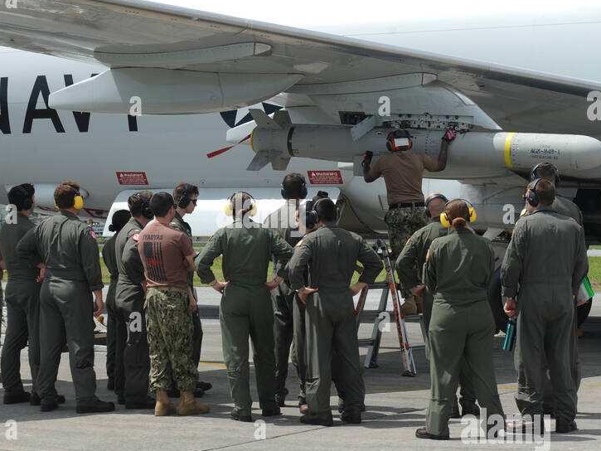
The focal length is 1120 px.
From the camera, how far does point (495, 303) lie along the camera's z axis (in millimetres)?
14059

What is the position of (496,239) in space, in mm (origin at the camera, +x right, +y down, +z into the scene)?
(2778, 195, 15905)

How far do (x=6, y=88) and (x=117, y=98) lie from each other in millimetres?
5442

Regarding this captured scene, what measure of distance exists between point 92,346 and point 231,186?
7193mm

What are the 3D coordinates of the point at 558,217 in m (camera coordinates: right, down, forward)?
(2.03, -0.06, 8.89)

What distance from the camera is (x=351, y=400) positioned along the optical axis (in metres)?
9.24

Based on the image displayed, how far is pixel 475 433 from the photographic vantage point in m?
8.69

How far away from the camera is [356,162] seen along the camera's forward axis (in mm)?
13611

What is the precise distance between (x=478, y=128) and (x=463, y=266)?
4530 mm

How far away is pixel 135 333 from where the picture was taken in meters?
9.89

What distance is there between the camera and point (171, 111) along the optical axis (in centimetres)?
1272

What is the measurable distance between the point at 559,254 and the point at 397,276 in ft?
5.94

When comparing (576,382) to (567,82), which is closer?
(576,382)

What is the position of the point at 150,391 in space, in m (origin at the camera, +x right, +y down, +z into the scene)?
(-1.49, 1.65, 10.97)

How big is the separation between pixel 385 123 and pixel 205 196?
456cm

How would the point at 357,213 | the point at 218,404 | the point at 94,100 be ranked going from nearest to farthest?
the point at 218,404
the point at 94,100
the point at 357,213

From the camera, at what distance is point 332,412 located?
31.4 feet

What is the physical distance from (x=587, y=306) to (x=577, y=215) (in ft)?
12.2

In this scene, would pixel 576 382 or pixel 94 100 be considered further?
pixel 94 100

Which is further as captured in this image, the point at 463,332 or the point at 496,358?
the point at 496,358

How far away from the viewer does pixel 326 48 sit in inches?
465

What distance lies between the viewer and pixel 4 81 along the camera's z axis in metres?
17.3

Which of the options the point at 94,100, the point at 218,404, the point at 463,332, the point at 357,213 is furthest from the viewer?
the point at 357,213
